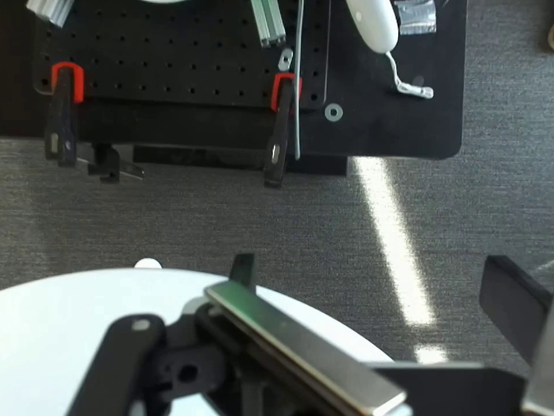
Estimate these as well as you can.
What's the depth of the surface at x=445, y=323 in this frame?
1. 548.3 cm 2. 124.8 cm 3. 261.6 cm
2

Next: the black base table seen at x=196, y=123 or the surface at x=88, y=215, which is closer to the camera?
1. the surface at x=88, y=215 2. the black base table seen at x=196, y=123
2

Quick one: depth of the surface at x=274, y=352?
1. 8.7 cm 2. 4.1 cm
1

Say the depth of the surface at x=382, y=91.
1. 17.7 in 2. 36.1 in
1

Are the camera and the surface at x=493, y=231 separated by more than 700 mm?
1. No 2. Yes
2

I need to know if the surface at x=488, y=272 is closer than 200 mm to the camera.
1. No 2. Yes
2

